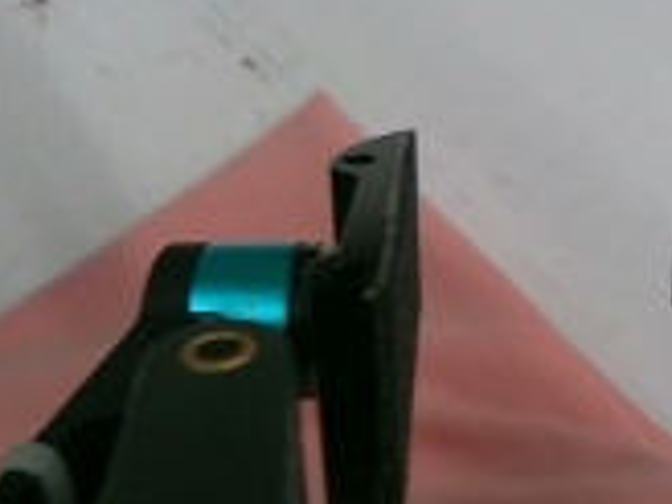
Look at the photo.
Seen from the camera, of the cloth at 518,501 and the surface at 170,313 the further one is the cloth at 518,501.
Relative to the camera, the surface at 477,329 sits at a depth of 0.20 m.
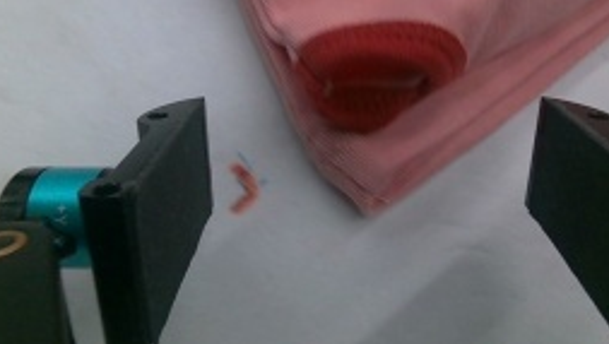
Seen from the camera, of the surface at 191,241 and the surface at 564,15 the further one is the surface at 564,15.
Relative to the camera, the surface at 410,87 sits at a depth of 0.10 m.
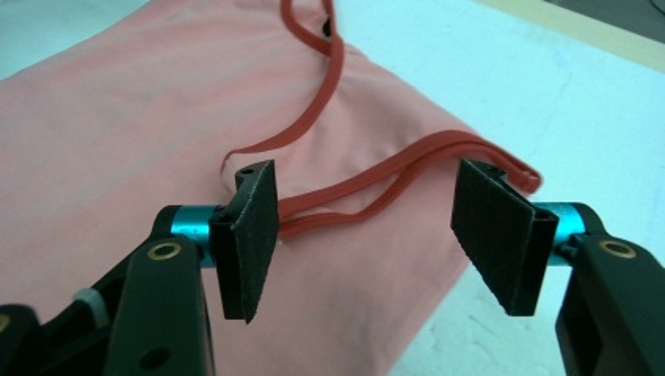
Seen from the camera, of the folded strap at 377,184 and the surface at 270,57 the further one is the surface at 270,57.
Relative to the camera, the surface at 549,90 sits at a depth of 0.25 m.
